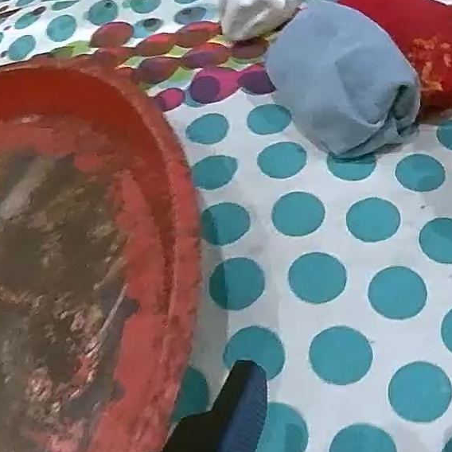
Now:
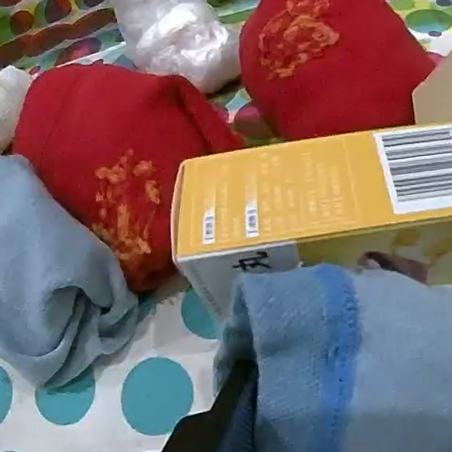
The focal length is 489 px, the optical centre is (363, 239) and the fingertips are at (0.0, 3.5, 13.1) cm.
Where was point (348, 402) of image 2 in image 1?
out of view
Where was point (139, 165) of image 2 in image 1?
[443, 43]
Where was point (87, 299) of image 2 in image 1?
[394, 106]
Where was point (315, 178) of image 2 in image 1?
out of view
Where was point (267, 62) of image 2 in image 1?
out of view
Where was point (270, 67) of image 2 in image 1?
out of view
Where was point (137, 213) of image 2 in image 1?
[436, 69]
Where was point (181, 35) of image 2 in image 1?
out of view
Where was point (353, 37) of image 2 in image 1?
out of view
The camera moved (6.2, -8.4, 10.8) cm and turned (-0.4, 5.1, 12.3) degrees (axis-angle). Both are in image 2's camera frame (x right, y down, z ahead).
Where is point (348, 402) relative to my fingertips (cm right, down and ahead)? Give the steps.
Same point in image 1: out of view, so can't triangulate
Estimated depth ≈ 9.6 cm
Right of the camera = (x - centre x) × depth / focal length = (348 - 363) × 9.6 / 489 = -0.3 cm
Down from the camera = (y - centre y) × depth / focal length = (402 - 239) × 9.6 / 489 = 3.2 cm
Offset = (right, down, depth) - fingertips = (-0.3, 3.2, 9.6) - (0.0, 3.5, 13.1) = (-0.3, -0.3, -3.5) cm
Would the fingertips close on that exact spot? maybe
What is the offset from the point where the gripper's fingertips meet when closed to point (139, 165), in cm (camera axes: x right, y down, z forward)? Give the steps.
Same point in image 1: (443, 43)
Lens distortion: too large to triangulate
Estimated depth ≈ 12.8 cm
Right of the camera ≈ -6.4 cm
Down from the camera ≈ -2.1 cm
Offset = (right, down, depth) - fingertips = (-6.4, -2.1, 12.8) - (0.0, 3.5, 13.1) = (-6.4, -5.6, -0.3) cm
Would the fingertips close on that exact spot? no
